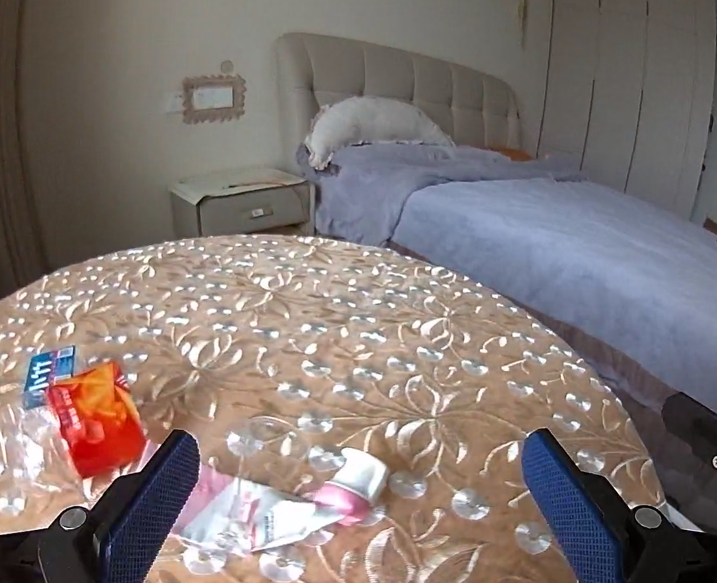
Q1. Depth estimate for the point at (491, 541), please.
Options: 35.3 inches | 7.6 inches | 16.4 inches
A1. 7.6 inches

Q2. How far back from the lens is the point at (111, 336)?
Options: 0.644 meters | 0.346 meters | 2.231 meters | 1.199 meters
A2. 0.346 meters

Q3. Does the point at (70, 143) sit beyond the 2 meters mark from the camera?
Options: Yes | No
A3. No

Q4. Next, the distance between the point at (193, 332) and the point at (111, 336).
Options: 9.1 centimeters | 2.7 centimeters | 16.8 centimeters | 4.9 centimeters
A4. 9.1 centimeters

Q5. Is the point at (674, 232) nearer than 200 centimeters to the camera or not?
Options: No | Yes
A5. Yes

